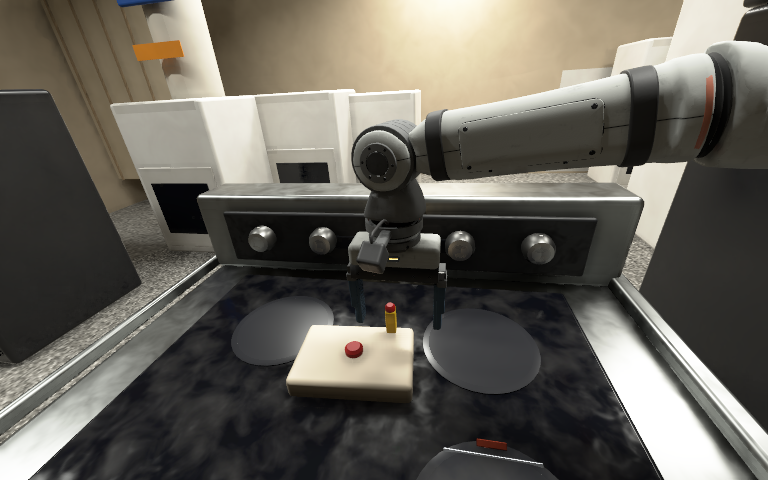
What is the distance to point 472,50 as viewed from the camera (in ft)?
14.076

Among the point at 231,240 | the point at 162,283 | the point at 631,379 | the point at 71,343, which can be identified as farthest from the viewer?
the point at 162,283

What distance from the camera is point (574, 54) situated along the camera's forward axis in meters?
4.098

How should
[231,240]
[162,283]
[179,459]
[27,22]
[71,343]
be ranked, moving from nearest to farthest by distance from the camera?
1. [179,459]
2. [231,240]
3. [71,343]
4. [162,283]
5. [27,22]

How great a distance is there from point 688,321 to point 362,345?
5.160 feet

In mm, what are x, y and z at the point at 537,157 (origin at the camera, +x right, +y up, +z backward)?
(129, 69, -258)

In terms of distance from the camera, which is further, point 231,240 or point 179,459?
point 231,240

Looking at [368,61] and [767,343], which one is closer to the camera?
[767,343]

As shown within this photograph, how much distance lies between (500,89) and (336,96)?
2753mm

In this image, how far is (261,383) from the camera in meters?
0.465

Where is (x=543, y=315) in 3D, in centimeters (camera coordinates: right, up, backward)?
(29.3, -13.9, -56.4)

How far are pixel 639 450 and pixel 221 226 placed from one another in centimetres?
85.4

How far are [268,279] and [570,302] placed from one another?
2.159 feet

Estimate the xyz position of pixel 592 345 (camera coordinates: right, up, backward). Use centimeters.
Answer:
(34.9, -17.7, -51.4)

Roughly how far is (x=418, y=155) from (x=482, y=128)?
0.062 meters

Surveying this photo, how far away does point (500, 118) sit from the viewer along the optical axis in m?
0.258

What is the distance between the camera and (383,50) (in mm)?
4493

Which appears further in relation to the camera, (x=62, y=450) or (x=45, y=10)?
(x=45, y=10)

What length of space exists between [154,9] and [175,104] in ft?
2.024

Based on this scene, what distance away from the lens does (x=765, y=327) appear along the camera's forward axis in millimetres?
991

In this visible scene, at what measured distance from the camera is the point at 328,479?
1.131 feet

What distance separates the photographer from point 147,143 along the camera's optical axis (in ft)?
8.382

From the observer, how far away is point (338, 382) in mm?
425
